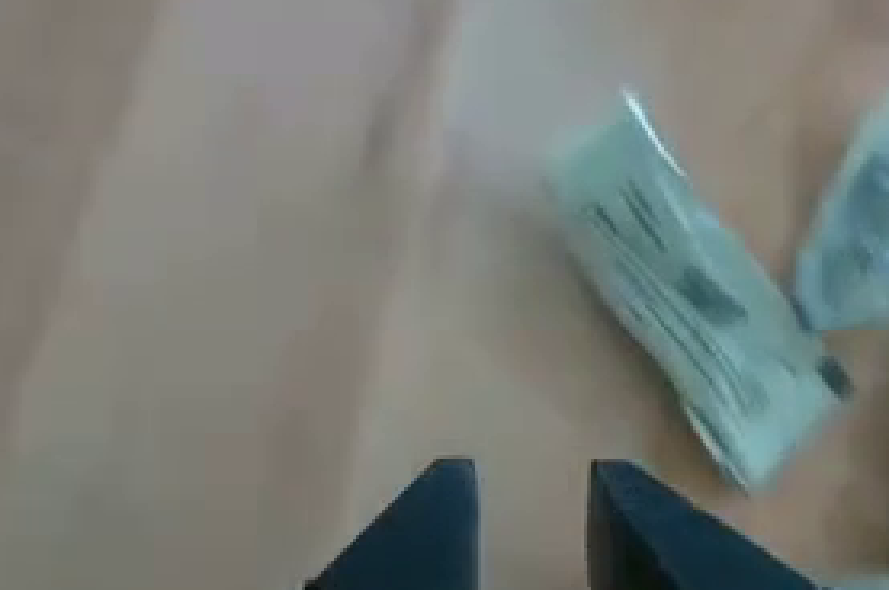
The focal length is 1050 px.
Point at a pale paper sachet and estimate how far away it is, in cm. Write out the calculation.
Location: (688, 290)
Edge pixels: (579, 149), (800, 444)
Span in the image = √((800 - 579)² + (444 - 149)²) = 369 px
Real span ≈ 5.7 cm
Distance from the camera = focal length × real span / span in the image = 1050 × 5.7 / 369 = 16.2 cm
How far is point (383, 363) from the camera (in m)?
0.15
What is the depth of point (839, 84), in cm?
20.0
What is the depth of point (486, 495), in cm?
14.5
